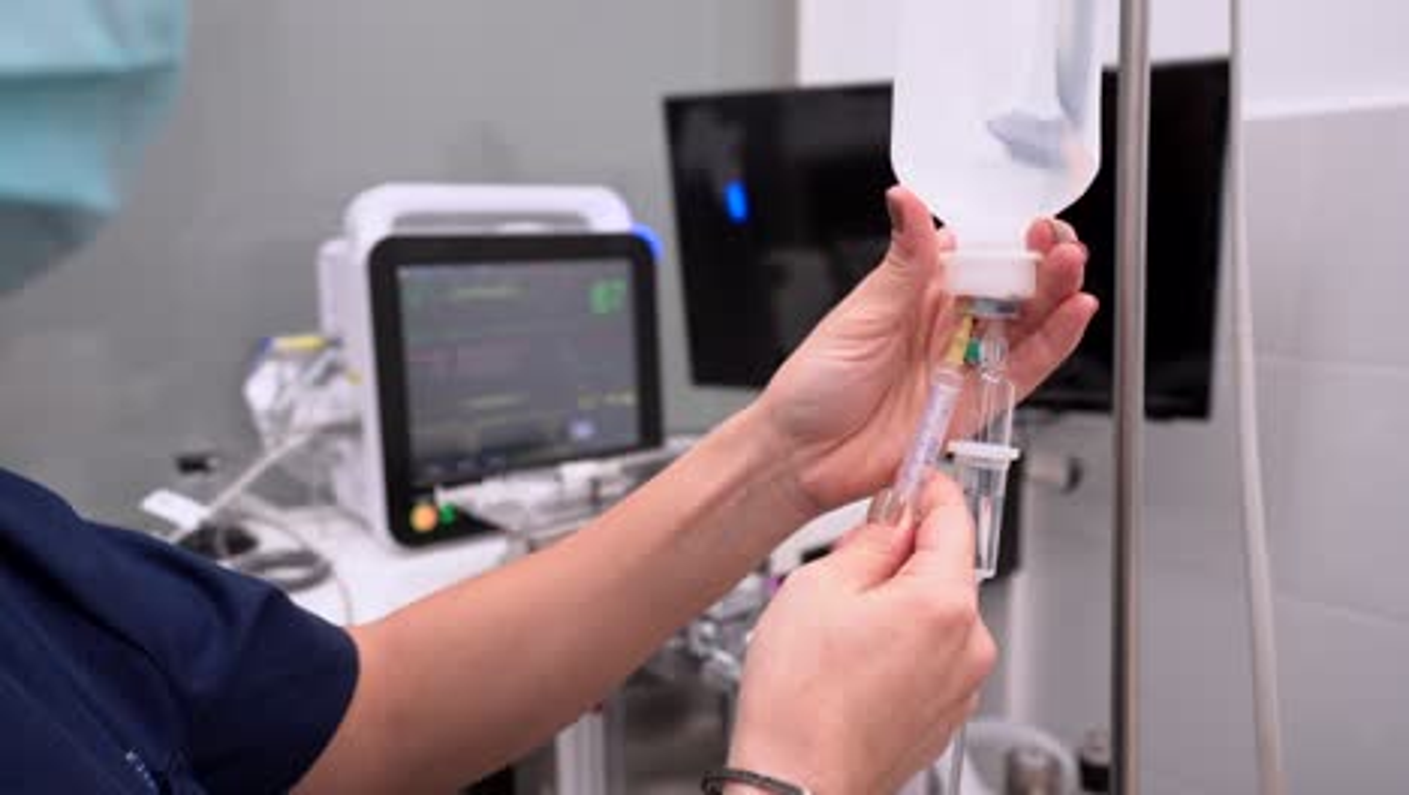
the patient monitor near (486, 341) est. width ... 1.1 ft
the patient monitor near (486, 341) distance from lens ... 4.3 ft
